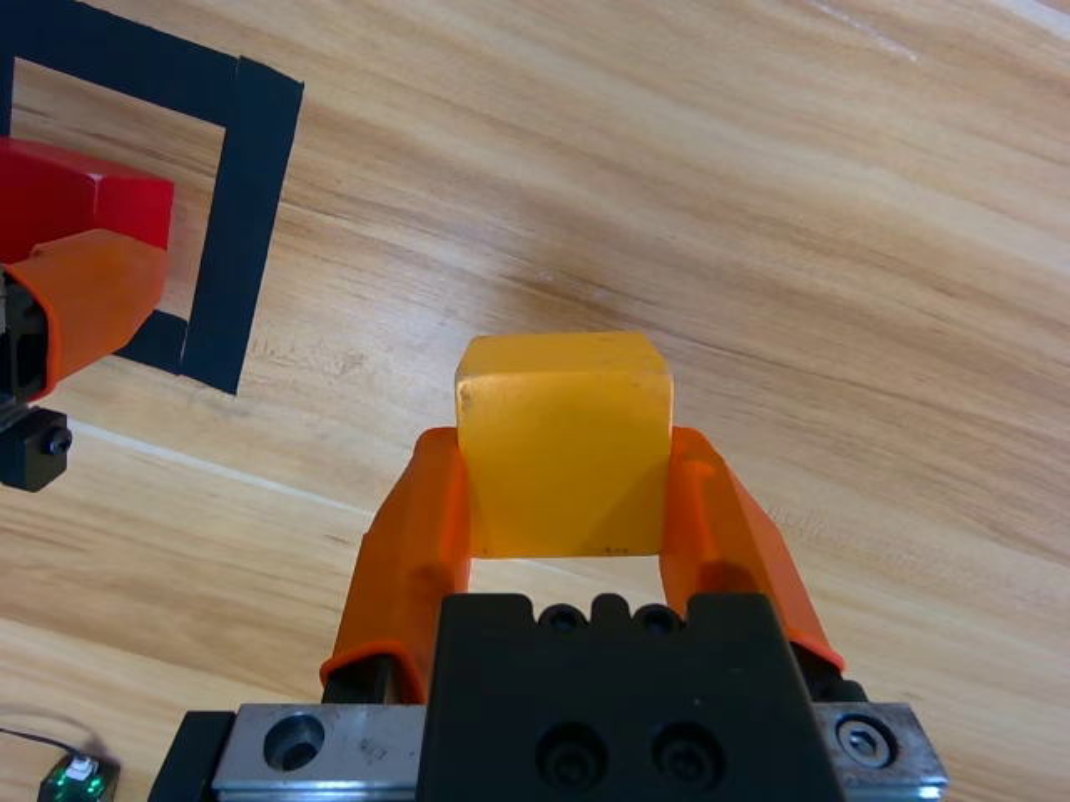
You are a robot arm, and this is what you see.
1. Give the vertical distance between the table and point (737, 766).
16.5 centimetres
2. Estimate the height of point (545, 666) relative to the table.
15.3 centimetres
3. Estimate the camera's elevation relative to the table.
21.3 centimetres
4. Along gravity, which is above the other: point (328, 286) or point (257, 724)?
point (257, 724)
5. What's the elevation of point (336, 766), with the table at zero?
15.6 centimetres
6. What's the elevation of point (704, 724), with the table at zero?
16.0 centimetres
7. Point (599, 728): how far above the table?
16.0 centimetres
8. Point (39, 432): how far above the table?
9.3 centimetres
